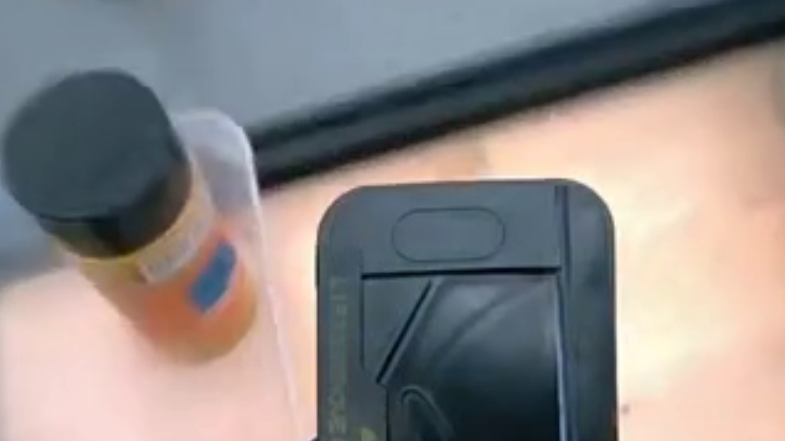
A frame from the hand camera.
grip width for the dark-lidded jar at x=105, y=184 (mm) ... 42
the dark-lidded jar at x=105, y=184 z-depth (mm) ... 198
